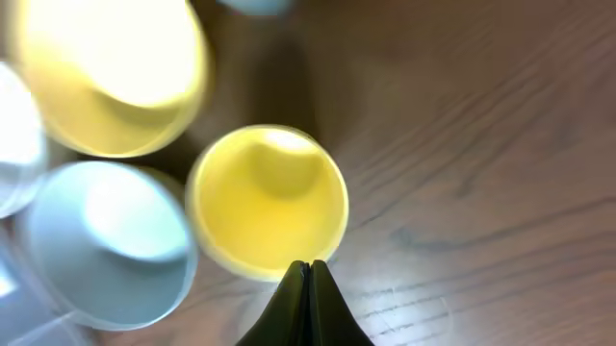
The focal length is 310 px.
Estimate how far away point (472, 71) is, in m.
0.207
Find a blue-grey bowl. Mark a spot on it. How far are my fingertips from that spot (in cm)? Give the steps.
Where the fingertips would meet: pixel (304, 286), depth ≈ 9.5 cm
Blue-grey bowl: pixel (101, 241), depth ≈ 25.6 cm
Ahead = object depth - fingertip depth = 25.6 - 9.5 = 16.1 cm
Right of the fingertips ≈ -16.8 cm
Down from the fingertips ≈ 2.3 cm
Straight-line distance = sqrt(ahead^2 + right^2 + down^2) = sqrt(16.1^2 + (-16.8)^2 + 2.3^2) = 23.4 cm
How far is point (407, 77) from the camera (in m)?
0.212
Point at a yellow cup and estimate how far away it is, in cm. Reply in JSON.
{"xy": [265, 196], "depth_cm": 22.9}
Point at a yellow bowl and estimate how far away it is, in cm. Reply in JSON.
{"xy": [107, 77], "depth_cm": 23.0}
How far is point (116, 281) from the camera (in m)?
0.253
